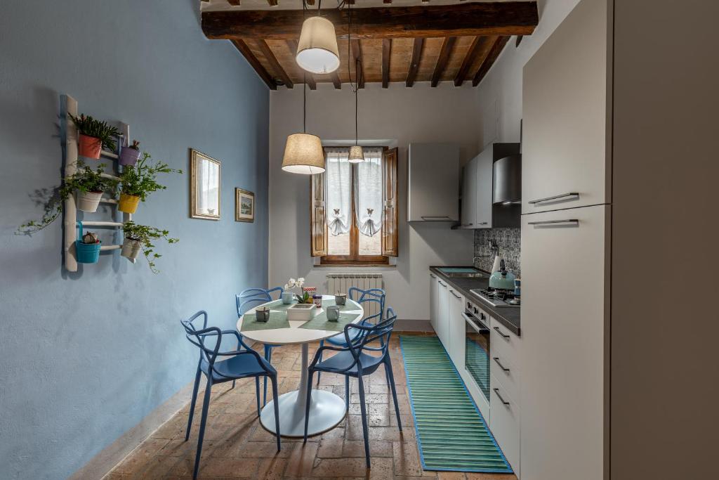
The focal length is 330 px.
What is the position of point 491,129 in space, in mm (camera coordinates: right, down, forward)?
(1581, -1317, 3885)

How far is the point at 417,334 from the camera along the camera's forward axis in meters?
4.38

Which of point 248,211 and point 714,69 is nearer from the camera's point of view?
point 714,69

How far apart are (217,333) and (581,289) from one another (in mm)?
1820

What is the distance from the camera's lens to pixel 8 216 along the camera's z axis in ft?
4.47

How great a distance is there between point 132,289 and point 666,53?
2793mm

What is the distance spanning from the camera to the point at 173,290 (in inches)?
97.9

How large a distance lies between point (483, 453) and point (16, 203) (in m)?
2.78

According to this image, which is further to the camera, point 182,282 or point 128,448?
point 182,282

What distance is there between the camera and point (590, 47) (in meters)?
1.13

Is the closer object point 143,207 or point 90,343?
point 90,343

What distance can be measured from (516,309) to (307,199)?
323 centimetres

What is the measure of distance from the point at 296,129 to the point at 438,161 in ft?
6.60

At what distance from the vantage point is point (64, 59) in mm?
1598

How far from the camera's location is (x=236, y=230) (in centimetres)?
360

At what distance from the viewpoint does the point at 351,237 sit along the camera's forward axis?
4652mm

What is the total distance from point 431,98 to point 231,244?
3.25 m

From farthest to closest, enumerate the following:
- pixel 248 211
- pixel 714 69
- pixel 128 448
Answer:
1. pixel 248 211
2. pixel 128 448
3. pixel 714 69

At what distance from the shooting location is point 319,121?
452 centimetres

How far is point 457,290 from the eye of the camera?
2959 mm

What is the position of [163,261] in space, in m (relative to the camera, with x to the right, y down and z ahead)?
(-1.43, 0.15, 2.37)

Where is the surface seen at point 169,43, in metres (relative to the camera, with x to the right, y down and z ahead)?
(-1.42, -1.47, 2.43)

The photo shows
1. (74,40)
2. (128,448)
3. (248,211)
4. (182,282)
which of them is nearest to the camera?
(74,40)
